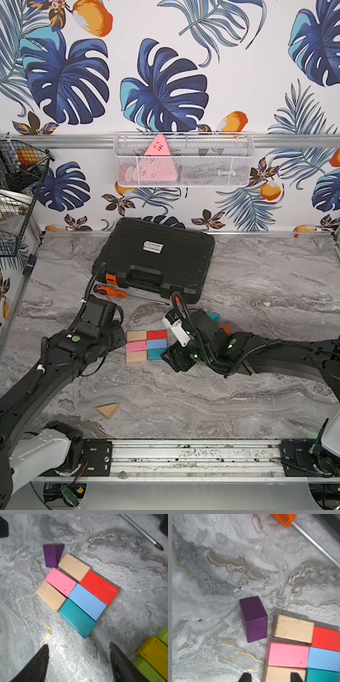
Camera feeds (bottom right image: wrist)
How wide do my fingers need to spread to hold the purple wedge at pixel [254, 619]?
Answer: around 0.030 m
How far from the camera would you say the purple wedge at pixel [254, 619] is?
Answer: around 0.158 m
